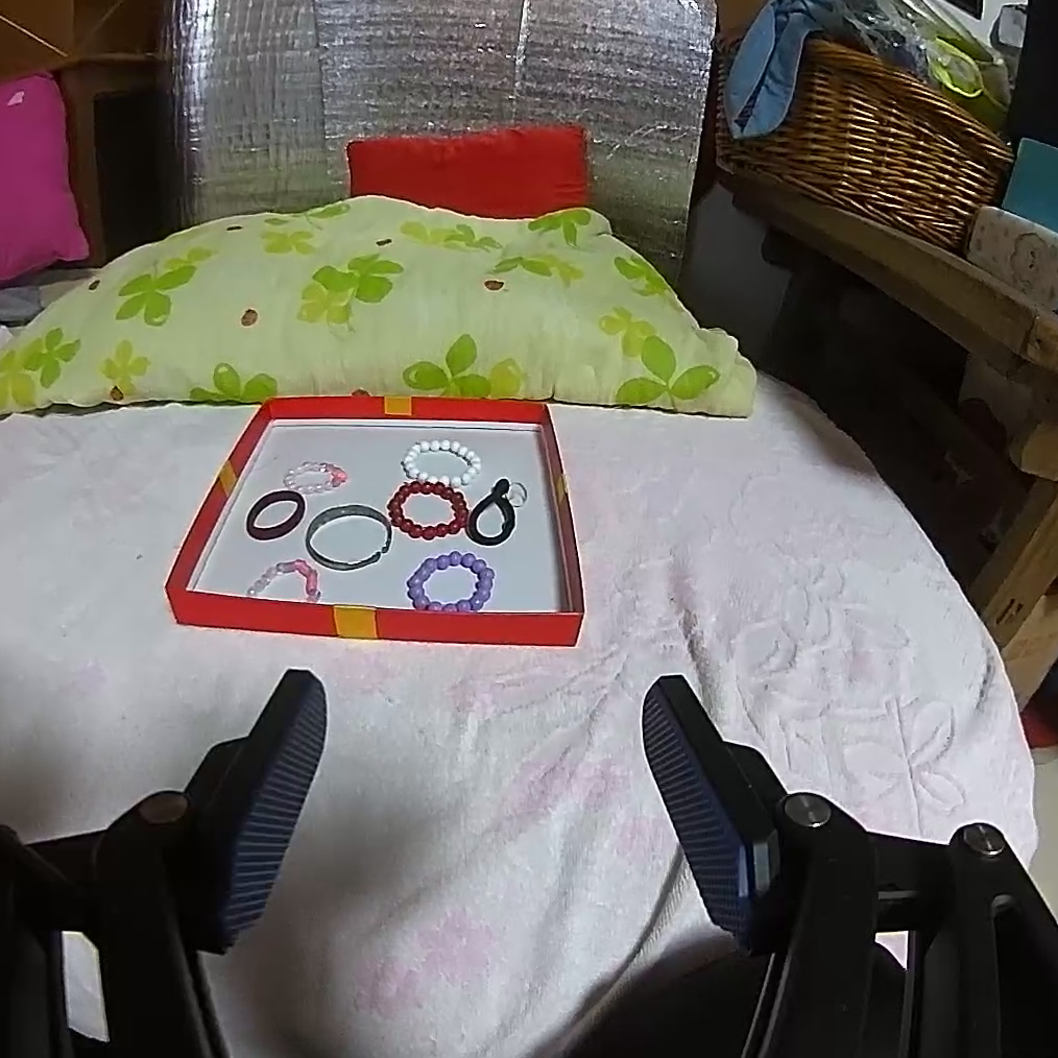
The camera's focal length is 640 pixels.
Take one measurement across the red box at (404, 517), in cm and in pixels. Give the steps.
Physical size ≈ 28.1 cm
Edge pixels: (199, 509), (572, 525)
Apparent size = sqrt((572 - 199)^2 + (525 - 509)^2) = 373 px
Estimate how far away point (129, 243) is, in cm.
103.3
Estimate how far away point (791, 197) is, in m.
0.73
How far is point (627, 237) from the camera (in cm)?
107.7
